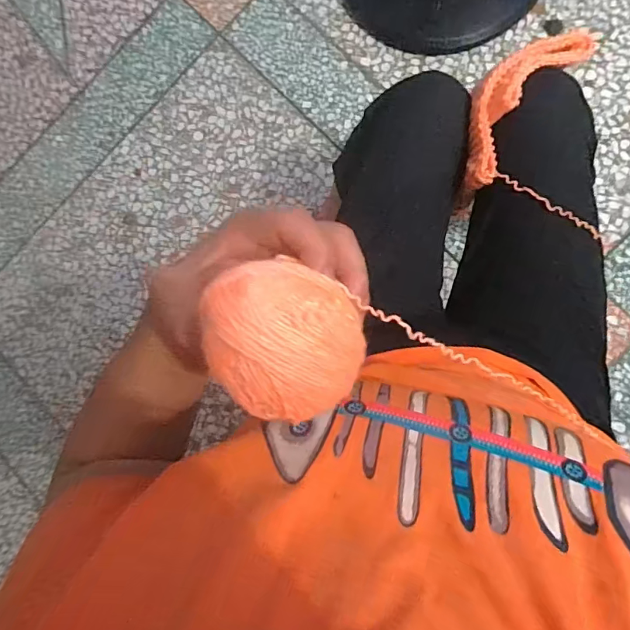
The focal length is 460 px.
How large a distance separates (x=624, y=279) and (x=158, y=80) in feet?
3.41

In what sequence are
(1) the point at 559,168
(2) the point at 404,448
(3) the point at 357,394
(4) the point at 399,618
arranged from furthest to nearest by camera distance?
(1) the point at 559,168
(3) the point at 357,394
(2) the point at 404,448
(4) the point at 399,618

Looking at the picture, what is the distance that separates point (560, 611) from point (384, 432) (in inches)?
4.63

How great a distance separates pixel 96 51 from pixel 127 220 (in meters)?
0.40

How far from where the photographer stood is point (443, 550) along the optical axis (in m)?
0.22

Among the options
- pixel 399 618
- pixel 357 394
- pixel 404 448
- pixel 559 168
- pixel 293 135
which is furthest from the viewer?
pixel 293 135

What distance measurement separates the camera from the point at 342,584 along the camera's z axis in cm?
20.9

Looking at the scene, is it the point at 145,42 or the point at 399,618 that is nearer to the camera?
the point at 399,618

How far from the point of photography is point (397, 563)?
218mm

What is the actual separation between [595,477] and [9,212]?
1.16 meters

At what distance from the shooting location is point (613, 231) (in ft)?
2.84

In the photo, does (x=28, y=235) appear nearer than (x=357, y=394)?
No

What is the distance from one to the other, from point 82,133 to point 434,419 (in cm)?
105.5

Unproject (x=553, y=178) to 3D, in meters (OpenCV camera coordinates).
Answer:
(0.232, -0.133, 0.445)

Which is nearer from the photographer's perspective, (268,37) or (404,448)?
(404,448)

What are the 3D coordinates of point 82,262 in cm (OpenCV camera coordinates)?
(-51.3, -11.5, 100.8)

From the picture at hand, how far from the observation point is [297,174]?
950 mm

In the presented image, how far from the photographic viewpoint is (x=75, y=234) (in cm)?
100.4

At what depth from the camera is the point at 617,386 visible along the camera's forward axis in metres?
0.86

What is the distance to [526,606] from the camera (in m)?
0.21

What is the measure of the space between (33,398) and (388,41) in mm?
1071

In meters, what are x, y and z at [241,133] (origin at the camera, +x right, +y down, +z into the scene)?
(-0.156, -0.385, 0.972)

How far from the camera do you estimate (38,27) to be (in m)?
1.07
